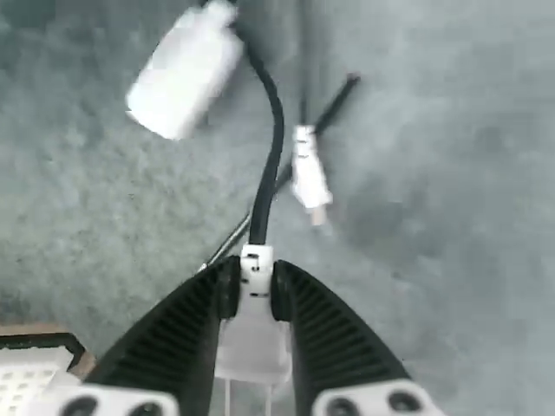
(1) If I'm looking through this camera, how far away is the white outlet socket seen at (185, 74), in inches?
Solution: 5.8 inches
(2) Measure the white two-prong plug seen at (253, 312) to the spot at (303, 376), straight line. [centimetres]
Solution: 3.9 centimetres
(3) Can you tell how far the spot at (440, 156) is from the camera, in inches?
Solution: 8.6 inches
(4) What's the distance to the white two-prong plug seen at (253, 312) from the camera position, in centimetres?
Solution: 12.5 centimetres
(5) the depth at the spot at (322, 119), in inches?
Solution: 8.0 inches
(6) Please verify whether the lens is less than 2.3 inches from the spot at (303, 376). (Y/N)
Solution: N
